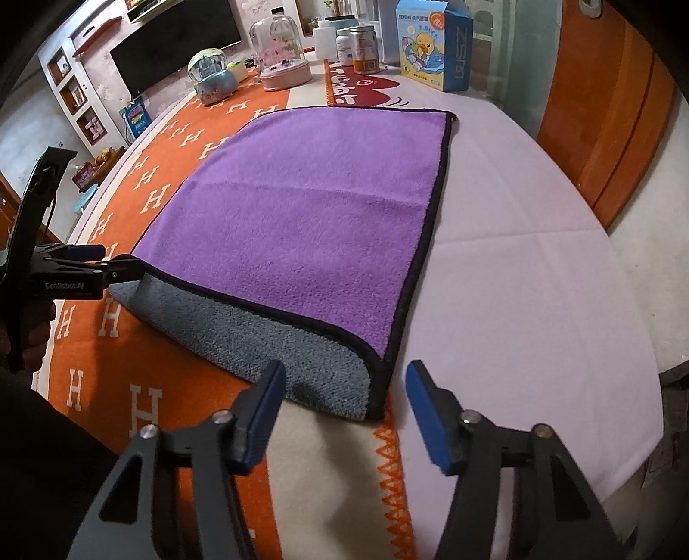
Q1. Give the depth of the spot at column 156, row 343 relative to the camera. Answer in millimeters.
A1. About 171 millimeters.

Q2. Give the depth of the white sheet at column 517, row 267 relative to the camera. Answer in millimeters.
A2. About 161 millimeters.

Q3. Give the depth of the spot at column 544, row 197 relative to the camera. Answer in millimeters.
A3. About 190 millimeters.

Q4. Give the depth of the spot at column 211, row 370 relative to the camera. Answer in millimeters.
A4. About 155 millimeters.

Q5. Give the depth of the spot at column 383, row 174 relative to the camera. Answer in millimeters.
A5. About 213 millimeters.

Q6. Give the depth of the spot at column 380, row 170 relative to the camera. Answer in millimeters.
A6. About 216 millimeters.

